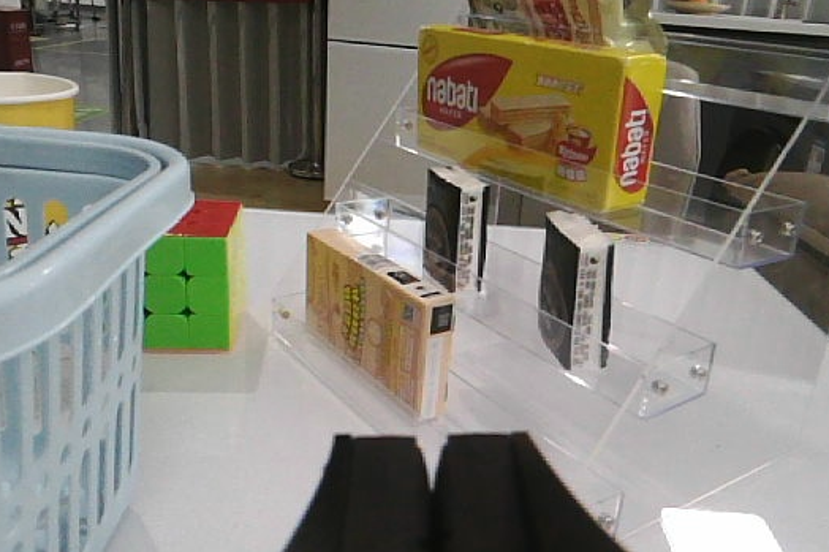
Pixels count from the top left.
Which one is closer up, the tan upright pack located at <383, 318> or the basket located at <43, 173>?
The basket is the nearer one.
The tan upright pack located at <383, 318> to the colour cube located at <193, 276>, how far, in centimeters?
Somewhere around 14.6 cm.
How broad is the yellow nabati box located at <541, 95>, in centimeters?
My estimate is 9.1 cm.
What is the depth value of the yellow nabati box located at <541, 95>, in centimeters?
I'd say 48.5 cm.
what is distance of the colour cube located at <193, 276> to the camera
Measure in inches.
Around 21.8 in.
